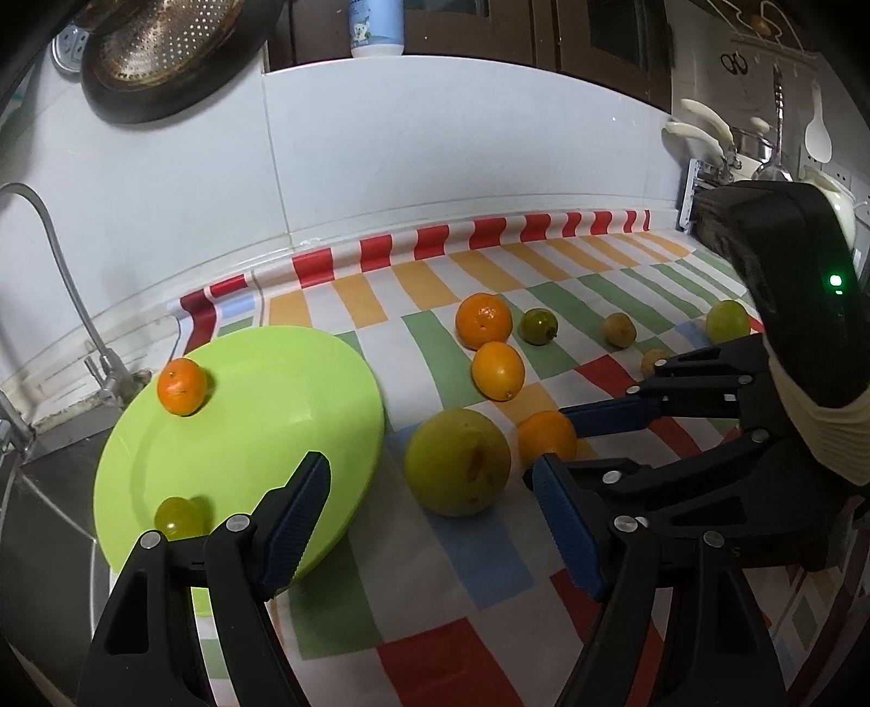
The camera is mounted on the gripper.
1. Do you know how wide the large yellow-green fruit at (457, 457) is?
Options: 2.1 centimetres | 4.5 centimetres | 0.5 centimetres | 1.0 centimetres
4.5 centimetres
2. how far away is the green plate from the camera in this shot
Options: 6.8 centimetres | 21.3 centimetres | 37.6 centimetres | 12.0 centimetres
21.3 centimetres
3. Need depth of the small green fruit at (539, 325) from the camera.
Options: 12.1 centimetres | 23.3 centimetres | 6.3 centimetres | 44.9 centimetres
23.3 centimetres
